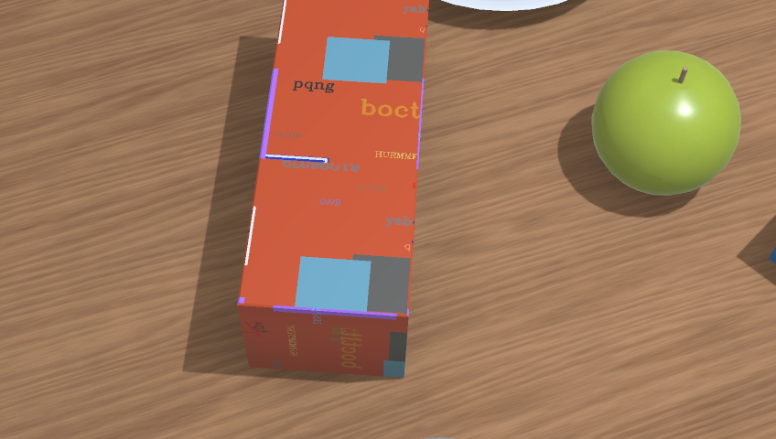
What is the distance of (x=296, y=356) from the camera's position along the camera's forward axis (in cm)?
55.1

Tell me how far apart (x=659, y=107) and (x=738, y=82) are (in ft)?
0.376

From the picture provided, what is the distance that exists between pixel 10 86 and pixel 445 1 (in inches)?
9.60

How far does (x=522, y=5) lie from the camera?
0.663m

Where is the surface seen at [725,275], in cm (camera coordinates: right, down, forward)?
(16.9, 2.8, 59.7)

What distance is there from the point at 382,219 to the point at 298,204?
0.127 feet

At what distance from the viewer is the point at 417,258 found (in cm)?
59.9

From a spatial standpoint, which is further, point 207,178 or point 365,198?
point 207,178

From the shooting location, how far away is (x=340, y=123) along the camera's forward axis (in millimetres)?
561

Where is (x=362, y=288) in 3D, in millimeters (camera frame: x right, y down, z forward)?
(-11, 30, 515)

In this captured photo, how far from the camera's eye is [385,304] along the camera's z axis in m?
0.511

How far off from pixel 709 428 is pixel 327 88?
0.242 metres

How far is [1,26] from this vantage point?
673mm

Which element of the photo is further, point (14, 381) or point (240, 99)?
point (240, 99)

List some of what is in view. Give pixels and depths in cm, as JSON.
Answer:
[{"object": "box", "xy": [337, 190], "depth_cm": 54.1}]

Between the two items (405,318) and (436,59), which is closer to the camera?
(405,318)

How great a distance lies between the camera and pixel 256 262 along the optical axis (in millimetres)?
521

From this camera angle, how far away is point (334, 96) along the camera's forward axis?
57.0 cm
